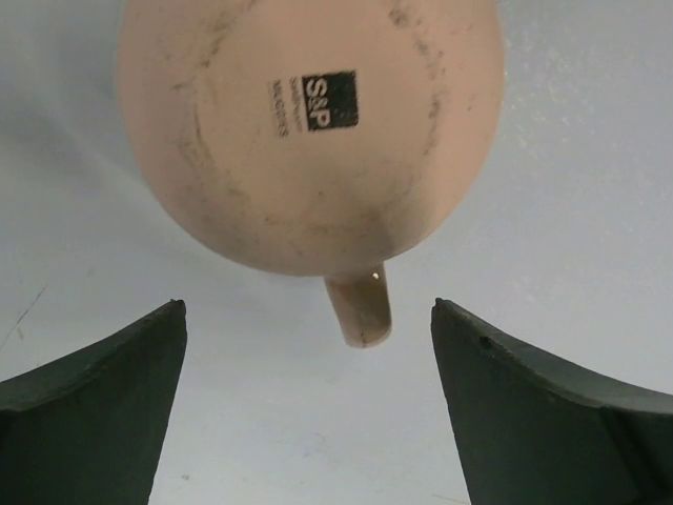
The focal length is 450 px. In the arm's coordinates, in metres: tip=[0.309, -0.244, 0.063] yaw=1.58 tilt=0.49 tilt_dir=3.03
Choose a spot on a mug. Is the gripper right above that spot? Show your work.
Mug: pixel (311, 126)
Going straight down, the gripper lands at: (302, 252)
Error right in the picture ≈ -0.001 m
Error up in the picture ≈ 0.063 m
Picture right, in the arm's axes = (cos(yaw), sin(yaw)) = (cos(1.58), sin(1.58)) = (-0.009, 1.000)
Picture up, in the arm's axes = (-sin(yaw), cos(yaw)) = (-1.000, -0.009)
Move = error right × picture right + error up × picture up = -0.001 × (-0.009, 1.000) + 0.063 × (-1.000, -0.009) = (-0.063, -0.002) m
Target = tip + move = (0.309, -0.244) + (-0.063, -0.002) = (0.246, -0.246) m
Distance to move = √((-0.063)² + (-0.002)²) = 0.063 m
Lined up (within 0.02 m)? 0.063 ≥ 0.02, so no
